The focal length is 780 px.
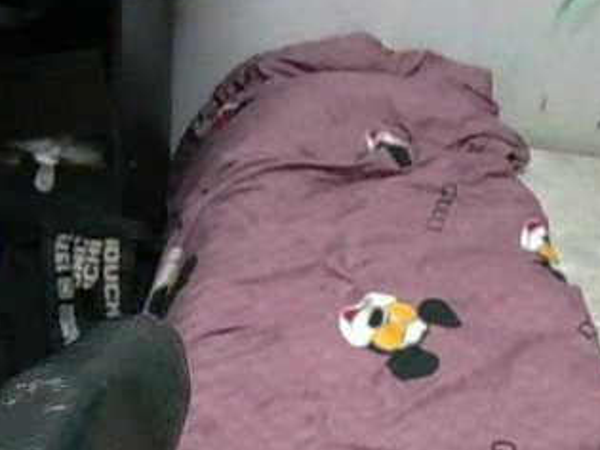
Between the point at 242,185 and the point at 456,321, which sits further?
the point at 242,185

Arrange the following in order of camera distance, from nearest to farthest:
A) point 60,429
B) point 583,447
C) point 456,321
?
point 60,429 → point 583,447 → point 456,321

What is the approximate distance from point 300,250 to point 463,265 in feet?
0.64

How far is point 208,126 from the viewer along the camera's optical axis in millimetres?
1292

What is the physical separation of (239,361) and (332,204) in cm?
33.5

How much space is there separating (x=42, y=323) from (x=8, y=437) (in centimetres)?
108.2

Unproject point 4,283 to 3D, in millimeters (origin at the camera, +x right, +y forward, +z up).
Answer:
(-401, 1115, -83)

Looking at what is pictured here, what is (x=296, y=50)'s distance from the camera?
1319mm

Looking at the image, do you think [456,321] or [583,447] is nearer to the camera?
[583,447]

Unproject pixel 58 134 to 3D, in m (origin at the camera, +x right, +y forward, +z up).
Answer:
(-0.313, 1.081, 0.115)

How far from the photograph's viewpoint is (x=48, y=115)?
1.07 m

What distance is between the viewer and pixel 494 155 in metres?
1.21

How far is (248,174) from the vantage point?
41.10 inches

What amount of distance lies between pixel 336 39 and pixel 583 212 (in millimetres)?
497

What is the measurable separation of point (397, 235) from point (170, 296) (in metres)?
0.28

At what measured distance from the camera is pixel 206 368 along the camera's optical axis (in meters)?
0.72

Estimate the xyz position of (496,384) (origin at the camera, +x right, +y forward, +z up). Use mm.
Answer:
(188, 721, -152)

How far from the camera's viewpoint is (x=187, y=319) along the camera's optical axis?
804mm

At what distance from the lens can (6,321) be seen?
3.622 ft

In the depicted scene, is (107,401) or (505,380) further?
(505,380)

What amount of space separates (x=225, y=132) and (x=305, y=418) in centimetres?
60.5

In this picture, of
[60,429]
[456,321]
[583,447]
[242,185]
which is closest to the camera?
[60,429]

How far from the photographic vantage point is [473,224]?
1019mm
